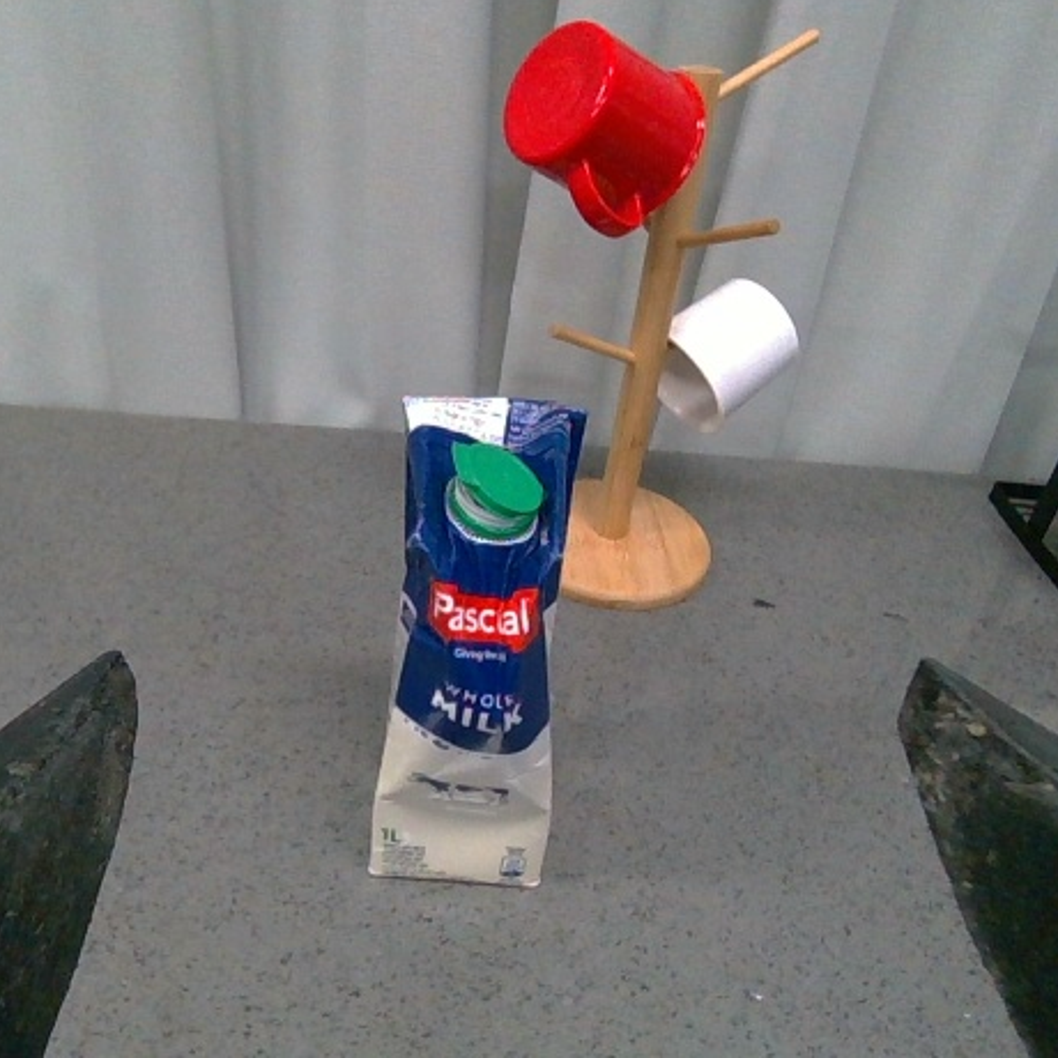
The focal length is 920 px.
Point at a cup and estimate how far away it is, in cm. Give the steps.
Position in the image: (732, 339)
Opposite edges: (663, 403), (777, 299)
Size in the image = sqrt((777 - 663)^2 + (403 - 299)^2) = 154 px
Physical size ≈ 8.9 cm
Distance = focal length * physical size / size in the image = 920 * 8.9 / 154 = 53.2 cm
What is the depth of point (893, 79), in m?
0.575
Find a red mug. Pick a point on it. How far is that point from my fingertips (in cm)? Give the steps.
Where the fingertips would meet: at (507, 714), depth ≈ 10.2 cm
Red mug: at (608, 120), depth ≈ 39.8 cm
Forward = object depth - fingertip depth = 39.8 - 10.2 = 29.6 cm
Right of the fingertips ≈ 7.0 cm
Down from the fingertips ≈ -19.5 cm
Distance = sqrt(forward^2 + right^2 + down^2) = sqrt(29.6^2 + 7.0^2 + (-19.5)^2) = 36.1 cm
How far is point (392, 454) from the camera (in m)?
0.698
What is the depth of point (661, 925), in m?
0.382
